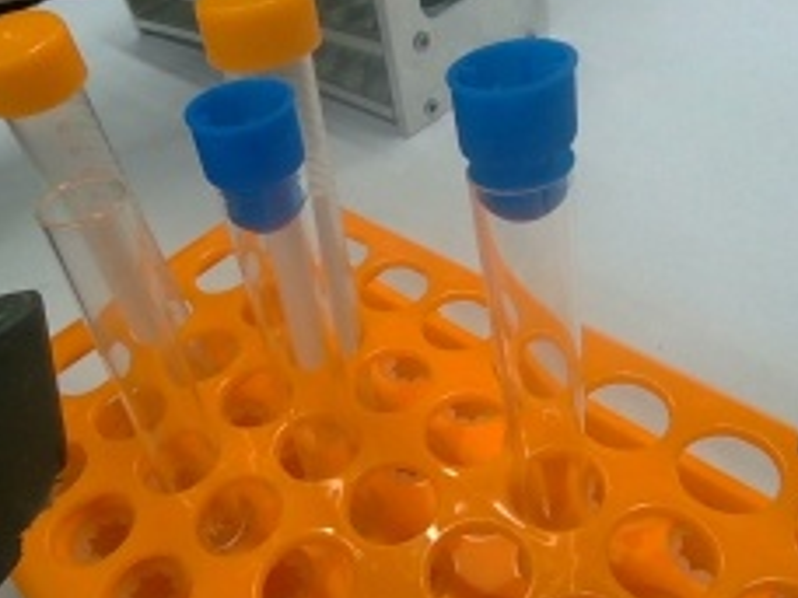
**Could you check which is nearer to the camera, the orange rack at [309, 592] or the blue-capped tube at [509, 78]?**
blue-capped tube

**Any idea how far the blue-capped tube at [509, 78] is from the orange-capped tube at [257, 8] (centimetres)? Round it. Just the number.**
5

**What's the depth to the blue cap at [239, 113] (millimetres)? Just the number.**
114

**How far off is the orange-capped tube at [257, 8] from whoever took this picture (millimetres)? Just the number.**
127

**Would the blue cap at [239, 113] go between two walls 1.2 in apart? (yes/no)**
Yes

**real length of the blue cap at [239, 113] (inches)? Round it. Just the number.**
1

